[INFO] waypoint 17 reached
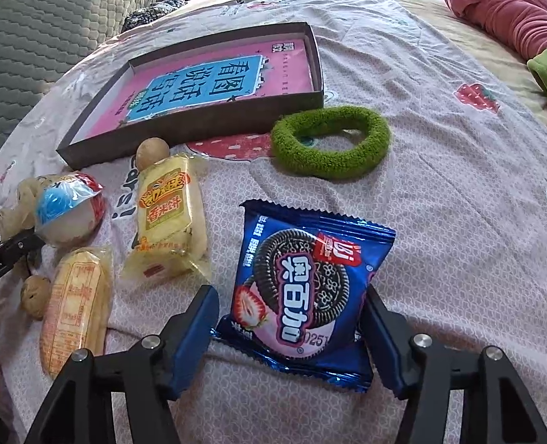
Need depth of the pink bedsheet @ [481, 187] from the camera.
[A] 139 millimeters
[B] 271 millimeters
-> A
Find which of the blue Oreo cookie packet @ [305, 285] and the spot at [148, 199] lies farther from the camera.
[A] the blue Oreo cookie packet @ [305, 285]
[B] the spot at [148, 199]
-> B
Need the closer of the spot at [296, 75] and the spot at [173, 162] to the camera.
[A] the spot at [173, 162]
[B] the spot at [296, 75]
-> A
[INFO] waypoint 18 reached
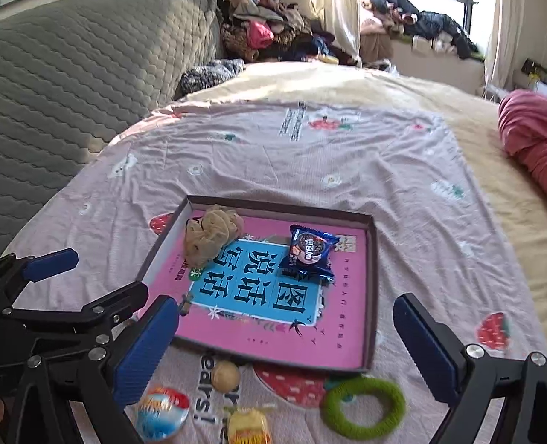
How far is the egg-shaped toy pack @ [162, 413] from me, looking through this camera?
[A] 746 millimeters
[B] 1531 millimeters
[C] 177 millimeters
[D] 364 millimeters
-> C
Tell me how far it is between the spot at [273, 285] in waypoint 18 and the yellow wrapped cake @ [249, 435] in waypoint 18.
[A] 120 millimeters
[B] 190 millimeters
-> B
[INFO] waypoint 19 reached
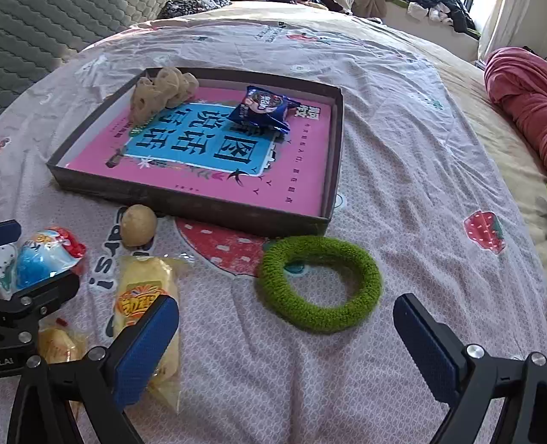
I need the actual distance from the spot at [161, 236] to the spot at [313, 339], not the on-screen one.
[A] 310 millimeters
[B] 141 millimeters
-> B
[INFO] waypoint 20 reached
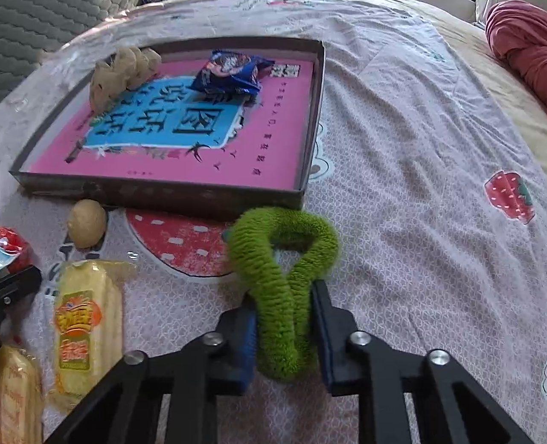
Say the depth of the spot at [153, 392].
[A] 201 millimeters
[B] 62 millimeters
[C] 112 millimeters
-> B
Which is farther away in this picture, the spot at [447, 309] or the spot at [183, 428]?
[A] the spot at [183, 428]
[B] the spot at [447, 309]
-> B
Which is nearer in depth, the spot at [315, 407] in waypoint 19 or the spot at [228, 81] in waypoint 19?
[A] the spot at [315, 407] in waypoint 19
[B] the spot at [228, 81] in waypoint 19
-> A
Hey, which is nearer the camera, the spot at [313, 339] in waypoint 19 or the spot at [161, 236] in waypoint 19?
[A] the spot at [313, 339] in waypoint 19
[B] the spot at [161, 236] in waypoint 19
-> A
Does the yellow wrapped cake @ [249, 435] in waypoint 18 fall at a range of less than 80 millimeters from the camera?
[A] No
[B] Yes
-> A
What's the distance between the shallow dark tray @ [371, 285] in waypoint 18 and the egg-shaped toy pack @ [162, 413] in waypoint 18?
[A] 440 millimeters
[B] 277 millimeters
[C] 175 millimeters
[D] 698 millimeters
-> B
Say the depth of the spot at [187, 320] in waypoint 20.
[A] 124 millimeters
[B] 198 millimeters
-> A
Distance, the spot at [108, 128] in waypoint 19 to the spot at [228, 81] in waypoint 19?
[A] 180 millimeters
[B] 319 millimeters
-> A
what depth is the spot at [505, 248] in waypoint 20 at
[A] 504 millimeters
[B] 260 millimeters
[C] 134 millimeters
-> C
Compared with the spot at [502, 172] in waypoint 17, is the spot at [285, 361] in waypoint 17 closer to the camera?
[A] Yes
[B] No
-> A
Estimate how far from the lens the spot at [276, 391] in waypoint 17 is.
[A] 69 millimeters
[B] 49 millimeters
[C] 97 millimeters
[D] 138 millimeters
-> C
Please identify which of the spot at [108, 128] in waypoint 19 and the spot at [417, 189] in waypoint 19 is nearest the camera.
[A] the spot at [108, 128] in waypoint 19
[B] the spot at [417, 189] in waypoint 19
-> B
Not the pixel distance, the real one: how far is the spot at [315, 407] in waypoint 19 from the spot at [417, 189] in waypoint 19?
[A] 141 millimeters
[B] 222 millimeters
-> B
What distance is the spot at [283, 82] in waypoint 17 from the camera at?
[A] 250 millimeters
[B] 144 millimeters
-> A
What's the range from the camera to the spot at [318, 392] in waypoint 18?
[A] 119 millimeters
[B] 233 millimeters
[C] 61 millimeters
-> B
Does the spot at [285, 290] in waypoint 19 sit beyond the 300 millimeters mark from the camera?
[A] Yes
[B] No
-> B
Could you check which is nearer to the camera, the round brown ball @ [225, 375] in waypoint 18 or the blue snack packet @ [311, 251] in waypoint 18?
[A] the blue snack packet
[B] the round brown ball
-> B
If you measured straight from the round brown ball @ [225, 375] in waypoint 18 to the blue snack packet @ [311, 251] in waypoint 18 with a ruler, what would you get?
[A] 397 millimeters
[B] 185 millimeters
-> B
